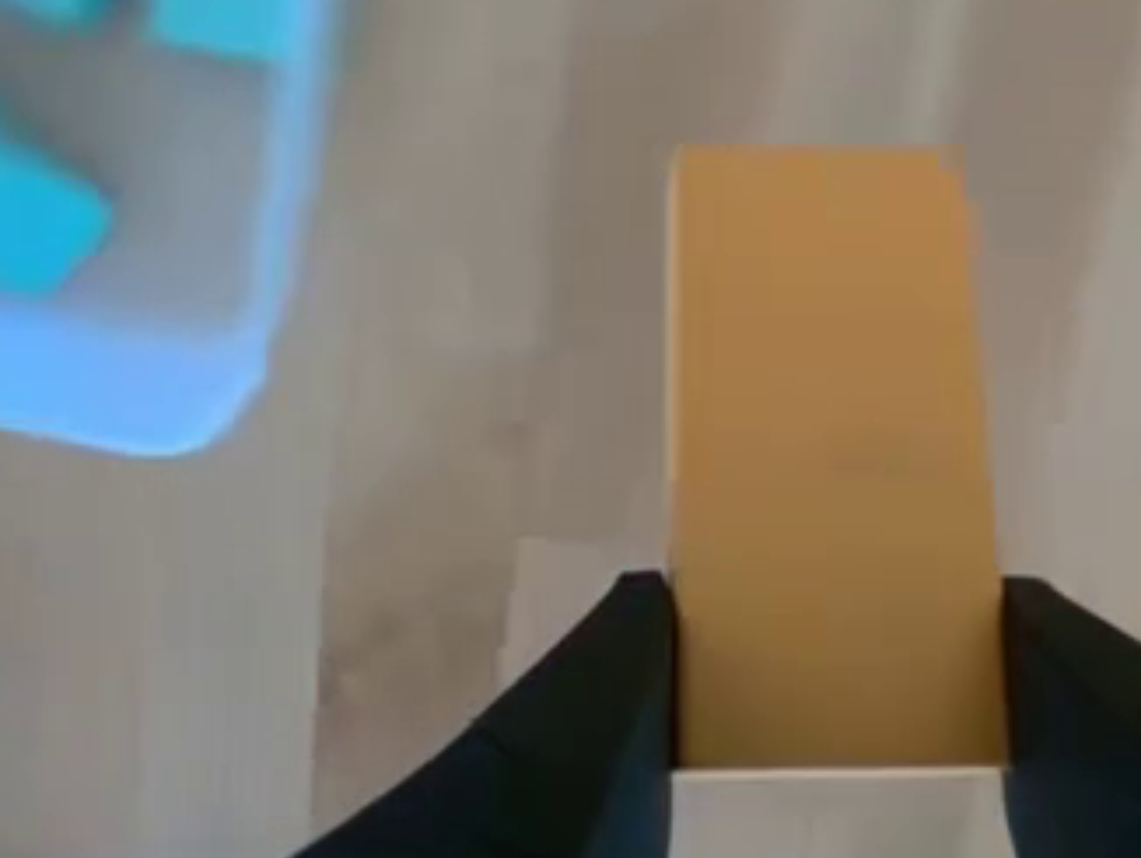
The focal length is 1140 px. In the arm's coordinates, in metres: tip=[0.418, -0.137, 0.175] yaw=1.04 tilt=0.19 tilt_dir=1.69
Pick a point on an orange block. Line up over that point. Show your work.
Orange block: at (817, 439)
Spot straight below the gripper: (819, 629)
Offset right in the image ≈ -0.002 m
Offset up in the image ≈ 0.020 m
Image right, in the arm's axes = (cos(yaw), sin(yaw)) = (cos(1.04), sin(1.04)) = (0.506, 0.862)
Image up, in the arm's axes = (-sin(yaw), cos(yaw)) = (-0.862, 0.506)
Move = offset right × image right + offset up × image up = -0.002 × (0.506, 0.862) + 0.020 × (-0.862, 0.506) = (-0.018, 0.008) m
Target = tip + move = (0.418, -0.137) + (-0.018, 0.008) = (0.400, -0.129) m
Length of the move = √((-0.018)² + 0.008²) = 0.01970 m
Lined up already (within 0.02 m)? 0.01970 < 0.02, so yes
